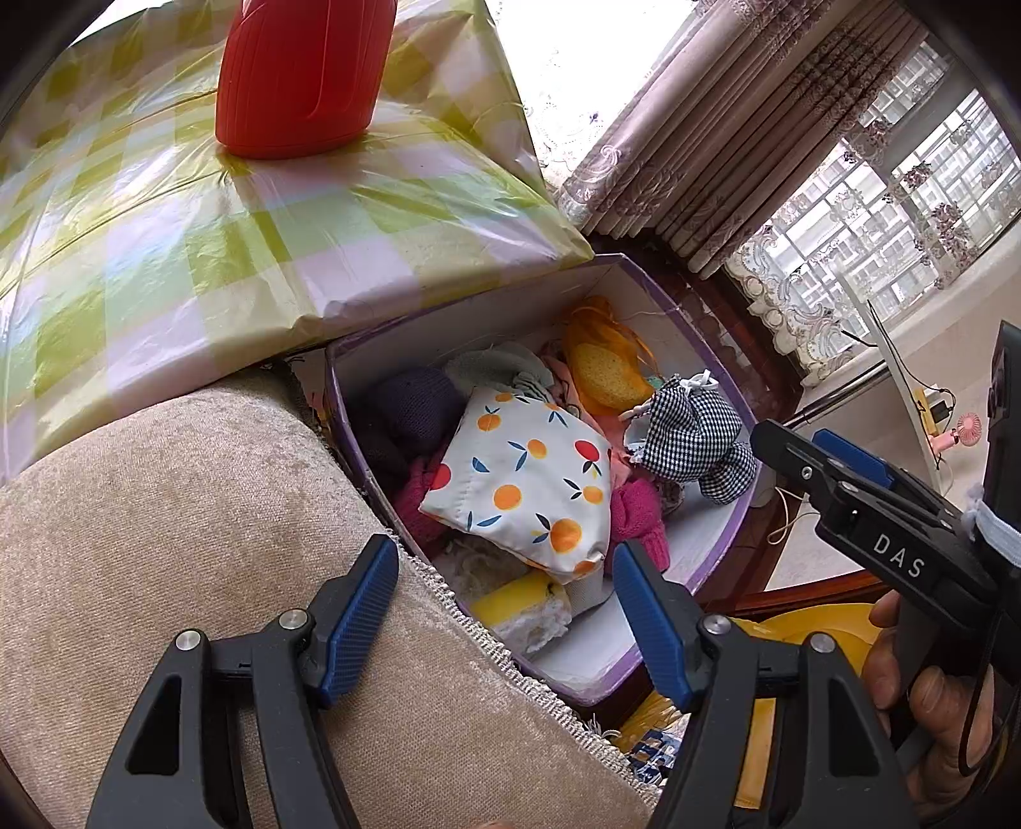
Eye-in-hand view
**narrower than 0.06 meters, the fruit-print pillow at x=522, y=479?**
no

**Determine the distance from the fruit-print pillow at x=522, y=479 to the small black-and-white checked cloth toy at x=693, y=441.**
They're about 15.1 centimeters apart.

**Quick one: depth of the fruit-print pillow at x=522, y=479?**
Looks like 22.7 centimeters.

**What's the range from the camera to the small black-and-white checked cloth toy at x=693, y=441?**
Close to 28.4 centimeters.

